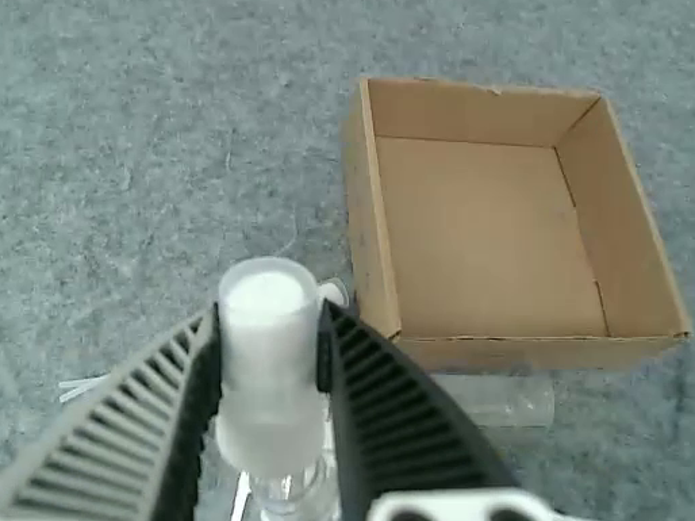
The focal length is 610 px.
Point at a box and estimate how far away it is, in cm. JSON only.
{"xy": [511, 352], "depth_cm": 34.1}
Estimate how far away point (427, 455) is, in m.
0.089
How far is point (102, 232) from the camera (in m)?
0.390
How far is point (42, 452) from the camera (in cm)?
8.7
